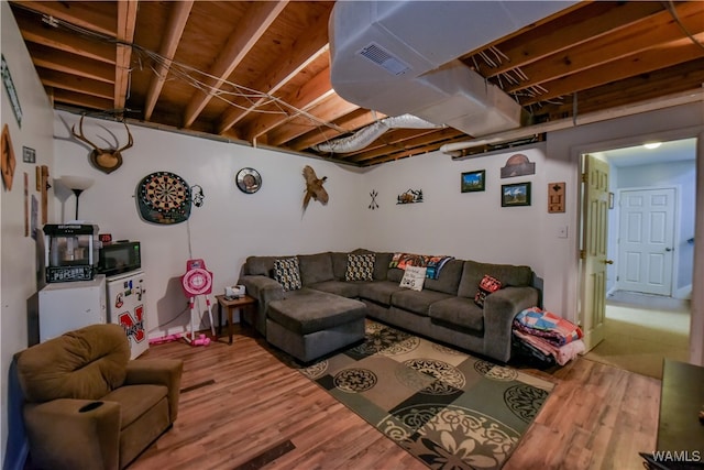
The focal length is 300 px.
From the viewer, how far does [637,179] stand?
5.63m

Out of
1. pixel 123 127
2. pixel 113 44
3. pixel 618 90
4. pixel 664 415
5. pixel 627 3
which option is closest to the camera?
pixel 664 415

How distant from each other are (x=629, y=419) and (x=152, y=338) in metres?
4.39

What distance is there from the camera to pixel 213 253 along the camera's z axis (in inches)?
150

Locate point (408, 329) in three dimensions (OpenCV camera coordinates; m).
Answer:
(0.68, 1.14, 3.57)

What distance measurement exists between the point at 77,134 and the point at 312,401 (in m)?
3.40

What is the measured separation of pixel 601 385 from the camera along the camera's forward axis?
2.46 metres

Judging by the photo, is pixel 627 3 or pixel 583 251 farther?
pixel 583 251

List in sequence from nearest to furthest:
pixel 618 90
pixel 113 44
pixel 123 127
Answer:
1. pixel 113 44
2. pixel 618 90
3. pixel 123 127

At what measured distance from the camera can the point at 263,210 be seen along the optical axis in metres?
4.25

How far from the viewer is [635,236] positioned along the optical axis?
5633mm

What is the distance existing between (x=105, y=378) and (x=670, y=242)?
7976 millimetres

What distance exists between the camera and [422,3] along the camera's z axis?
49.1 inches

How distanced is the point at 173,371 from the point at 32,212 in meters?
1.49

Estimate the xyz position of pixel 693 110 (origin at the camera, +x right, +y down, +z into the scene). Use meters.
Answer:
(2.75, -1.00, 2.39)

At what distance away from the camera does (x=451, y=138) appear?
159 inches

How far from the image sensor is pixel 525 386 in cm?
245

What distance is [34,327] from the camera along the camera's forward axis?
6.62 ft

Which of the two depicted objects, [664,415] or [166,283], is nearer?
[664,415]

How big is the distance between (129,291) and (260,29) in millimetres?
2618

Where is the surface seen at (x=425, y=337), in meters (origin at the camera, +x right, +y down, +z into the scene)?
(0.85, 1.19, 3.45)

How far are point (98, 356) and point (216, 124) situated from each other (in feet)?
9.93
